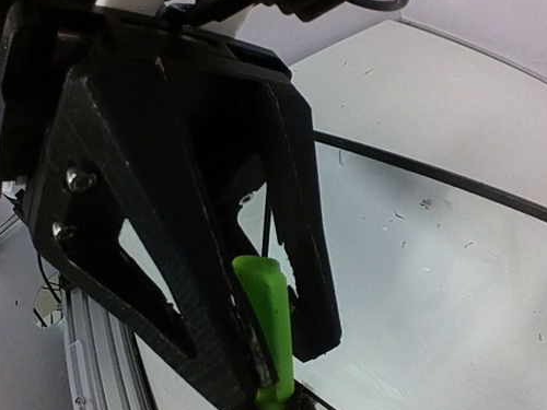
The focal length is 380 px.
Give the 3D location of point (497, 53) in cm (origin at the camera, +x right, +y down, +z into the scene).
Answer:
(42.0, -29.1, 58.7)

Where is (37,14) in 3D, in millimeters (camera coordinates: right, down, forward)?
(-54, -45, 68)

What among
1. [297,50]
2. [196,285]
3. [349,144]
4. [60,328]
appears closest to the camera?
[196,285]

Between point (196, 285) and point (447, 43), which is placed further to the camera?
point (447, 43)

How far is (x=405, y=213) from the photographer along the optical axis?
0.638ft

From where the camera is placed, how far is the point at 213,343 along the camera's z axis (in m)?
0.073

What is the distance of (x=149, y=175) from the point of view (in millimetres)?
71

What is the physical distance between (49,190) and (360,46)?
2.413 ft

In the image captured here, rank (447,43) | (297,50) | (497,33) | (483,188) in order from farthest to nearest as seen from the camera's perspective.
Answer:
(297,50)
(447,43)
(497,33)
(483,188)

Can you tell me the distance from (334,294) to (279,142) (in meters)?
0.045

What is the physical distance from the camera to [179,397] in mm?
343

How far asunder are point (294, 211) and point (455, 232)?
11.3cm

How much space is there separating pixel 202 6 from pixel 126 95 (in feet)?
0.128

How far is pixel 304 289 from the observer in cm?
10.2

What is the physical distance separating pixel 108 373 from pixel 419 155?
0.464 metres

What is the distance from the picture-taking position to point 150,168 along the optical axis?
7.1cm

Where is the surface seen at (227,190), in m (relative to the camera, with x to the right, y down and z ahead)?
(-0.015, -0.005, 0.123)

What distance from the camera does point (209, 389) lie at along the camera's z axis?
0.259 feet

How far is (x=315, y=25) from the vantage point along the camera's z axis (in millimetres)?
720

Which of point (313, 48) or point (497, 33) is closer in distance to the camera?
point (497, 33)

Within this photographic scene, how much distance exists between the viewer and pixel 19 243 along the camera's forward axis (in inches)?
24.56

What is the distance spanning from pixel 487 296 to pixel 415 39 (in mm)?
652

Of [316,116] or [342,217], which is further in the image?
[316,116]
